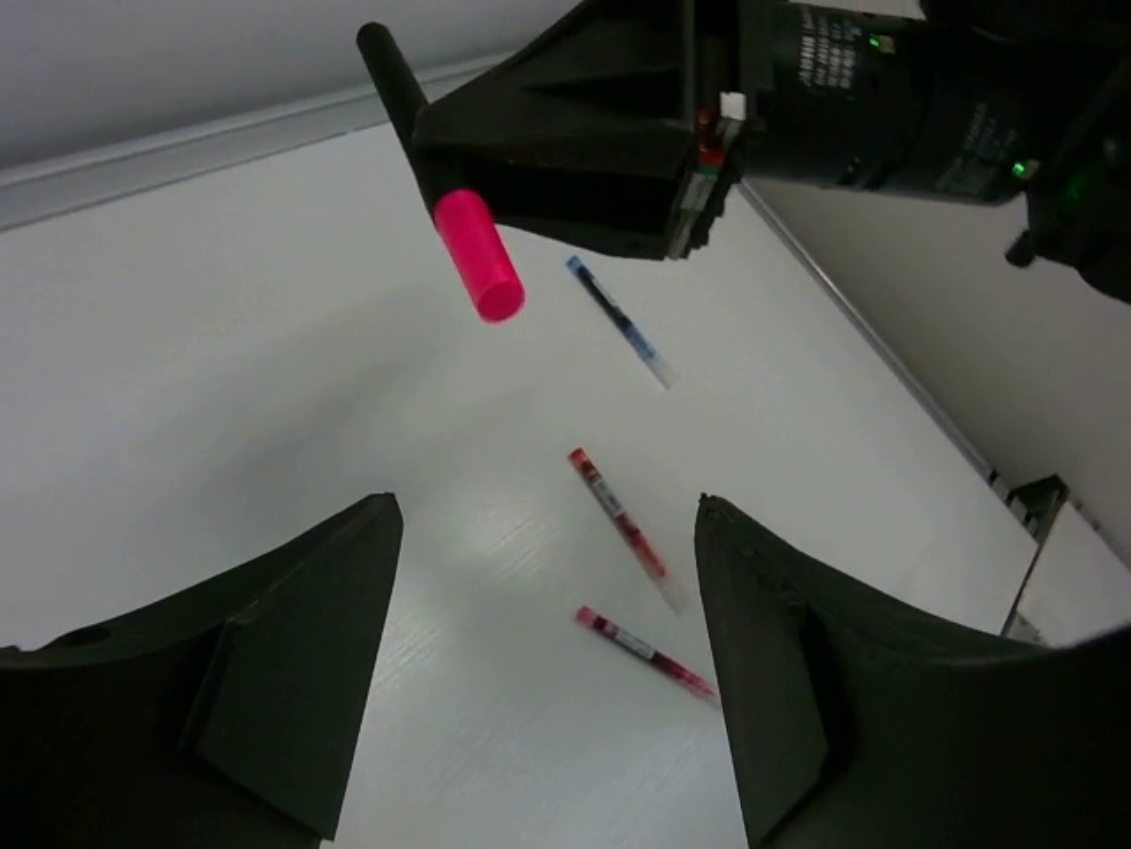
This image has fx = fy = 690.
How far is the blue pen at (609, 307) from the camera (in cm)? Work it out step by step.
Actual span ≈ 13.9 cm
Endpoints: (569, 259), (672, 382)
Span in the image = √((672 - 569)² + (382 - 259)²) = 160 px
Depth = focal length × actual span / span in the image = 690 × 13.9 / 160 = 59.9 cm
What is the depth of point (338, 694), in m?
0.113
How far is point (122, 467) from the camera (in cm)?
38.7
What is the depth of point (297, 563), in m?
0.103
